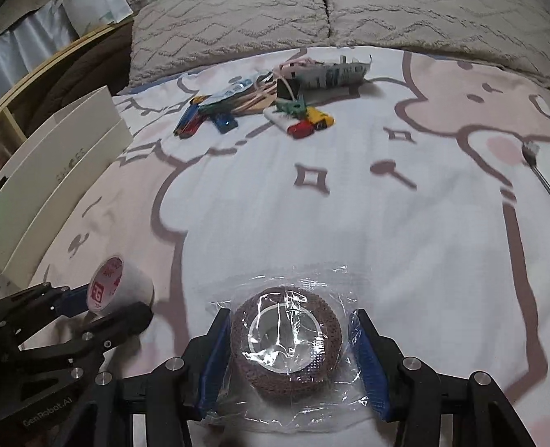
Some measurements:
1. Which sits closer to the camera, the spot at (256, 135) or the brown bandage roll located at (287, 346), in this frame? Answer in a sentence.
Comparing the spot at (256, 135) and the brown bandage roll located at (287, 346), the smaller distance from the camera belongs to the brown bandage roll located at (287, 346).
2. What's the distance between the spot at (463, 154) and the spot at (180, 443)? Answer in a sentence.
Between the spot at (463, 154) and the spot at (180, 443), the distance is 23.7 cm.
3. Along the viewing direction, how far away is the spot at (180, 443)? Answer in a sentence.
Looking through the camera, the spot at (180, 443) is about 4.0 cm away.
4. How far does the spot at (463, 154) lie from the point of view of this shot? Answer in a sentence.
The spot at (463, 154) appears at a camera distance of 15.9 cm.
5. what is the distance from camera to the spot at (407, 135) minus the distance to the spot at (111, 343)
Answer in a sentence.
The depth of the spot at (407, 135) exceeds that of the spot at (111, 343) by 8.2 cm.
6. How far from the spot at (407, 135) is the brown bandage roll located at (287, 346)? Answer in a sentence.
In the real scene, the brown bandage roll located at (287, 346) and the spot at (407, 135) are separated by 19.3 cm, point to point.
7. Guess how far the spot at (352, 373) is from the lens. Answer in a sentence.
The camera is separated from the spot at (352, 373) by 8.8 cm.
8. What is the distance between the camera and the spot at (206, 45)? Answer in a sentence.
In camera coordinates, the spot at (206, 45) has a depth of 55.2 cm.
